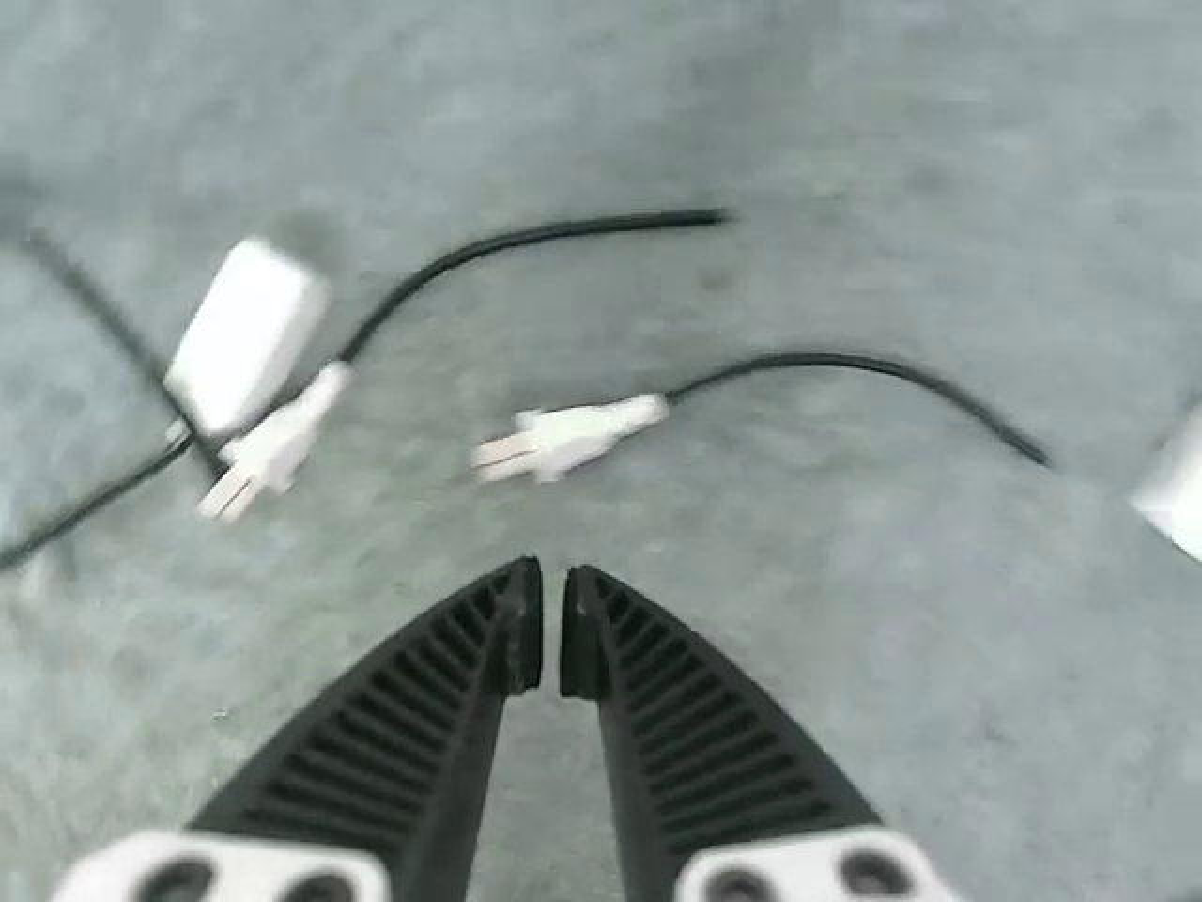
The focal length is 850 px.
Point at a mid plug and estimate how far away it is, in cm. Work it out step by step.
Location: (278, 448)
Opposite edges: (201, 513), (329, 409)
Apparent span = √((329 - 201)² + (513 - 409)²) = 165 px
Actual span ≈ 5.0 cm
Distance from the camera = focal length · actual span / apparent span = 850 · 5.0 / 165 = 25.8 cm
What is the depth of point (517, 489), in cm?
25.3
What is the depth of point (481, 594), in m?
0.119
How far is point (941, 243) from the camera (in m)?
0.252
